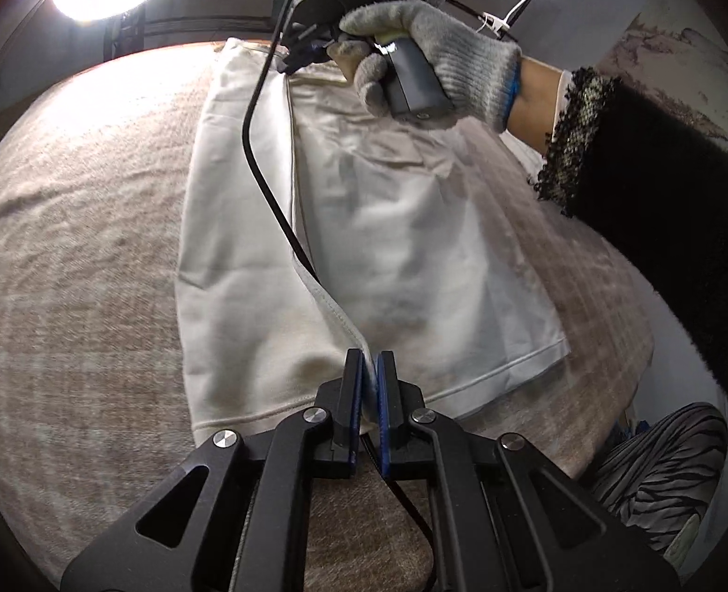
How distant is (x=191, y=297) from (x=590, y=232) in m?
0.61

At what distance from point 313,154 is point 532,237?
253 mm

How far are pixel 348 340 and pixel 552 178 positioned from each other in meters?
0.16

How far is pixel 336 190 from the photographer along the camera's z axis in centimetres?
19.9

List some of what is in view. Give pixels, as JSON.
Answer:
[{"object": "plaid-covered worktop", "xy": [87, 270]}]

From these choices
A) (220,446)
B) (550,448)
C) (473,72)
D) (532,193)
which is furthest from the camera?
(532,193)

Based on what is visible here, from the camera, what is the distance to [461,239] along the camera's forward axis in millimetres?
220

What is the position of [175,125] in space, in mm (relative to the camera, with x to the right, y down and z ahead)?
(-170, -150, 184)

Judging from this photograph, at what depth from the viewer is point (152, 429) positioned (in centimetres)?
10.0

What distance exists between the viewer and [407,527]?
0.12 meters

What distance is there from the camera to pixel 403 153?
25.4 cm

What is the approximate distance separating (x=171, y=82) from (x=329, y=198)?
0.28 metres

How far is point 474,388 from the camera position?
162 mm

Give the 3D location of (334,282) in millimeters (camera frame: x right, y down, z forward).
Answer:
(-17, -8, 165)

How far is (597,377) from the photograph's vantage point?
228mm

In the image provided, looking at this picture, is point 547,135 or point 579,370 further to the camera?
point 579,370

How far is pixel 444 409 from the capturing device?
5.92 inches

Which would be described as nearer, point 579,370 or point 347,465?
point 347,465
